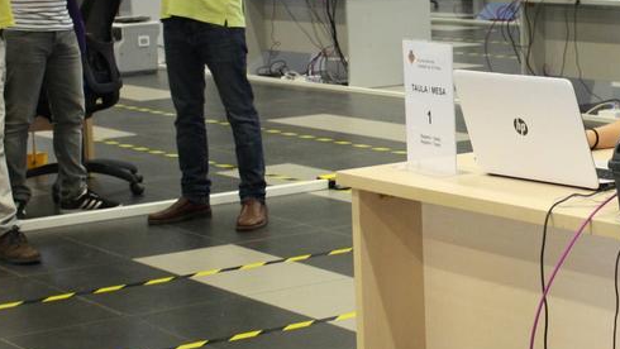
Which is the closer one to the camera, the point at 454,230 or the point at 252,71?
the point at 454,230

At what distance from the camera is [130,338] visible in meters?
4.99

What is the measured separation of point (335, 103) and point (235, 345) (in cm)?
607

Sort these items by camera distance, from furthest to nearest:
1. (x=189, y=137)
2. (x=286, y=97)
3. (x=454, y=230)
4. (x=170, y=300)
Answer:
(x=286, y=97), (x=189, y=137), (x=170, y=300), (x=454, y=230)

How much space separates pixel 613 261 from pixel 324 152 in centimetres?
552

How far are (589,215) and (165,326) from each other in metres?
2.45

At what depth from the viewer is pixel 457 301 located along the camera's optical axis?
11.9ft

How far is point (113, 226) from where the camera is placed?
6.77m

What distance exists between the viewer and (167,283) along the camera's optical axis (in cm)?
567

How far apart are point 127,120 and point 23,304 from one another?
499cm

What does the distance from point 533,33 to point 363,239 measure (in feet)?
23.3

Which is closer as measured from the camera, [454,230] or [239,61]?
[454,230]

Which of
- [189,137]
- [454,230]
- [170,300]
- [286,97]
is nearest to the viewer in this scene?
[454,230]

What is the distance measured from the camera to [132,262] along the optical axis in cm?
605

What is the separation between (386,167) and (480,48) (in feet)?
34.6

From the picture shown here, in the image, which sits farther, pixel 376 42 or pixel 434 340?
pixel 376 42

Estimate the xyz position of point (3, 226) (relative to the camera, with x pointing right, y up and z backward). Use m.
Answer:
(-1.15, -0.20, -6.15)

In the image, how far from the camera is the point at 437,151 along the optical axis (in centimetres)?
344

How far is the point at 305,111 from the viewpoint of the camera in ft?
34.2

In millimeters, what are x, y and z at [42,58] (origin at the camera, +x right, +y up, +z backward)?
(-1069, 466, -6530)

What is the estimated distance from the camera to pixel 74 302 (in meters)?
5.47

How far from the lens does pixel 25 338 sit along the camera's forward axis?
16.6ft

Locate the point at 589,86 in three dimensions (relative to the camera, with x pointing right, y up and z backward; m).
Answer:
(1.90, 0.60, -10.71)
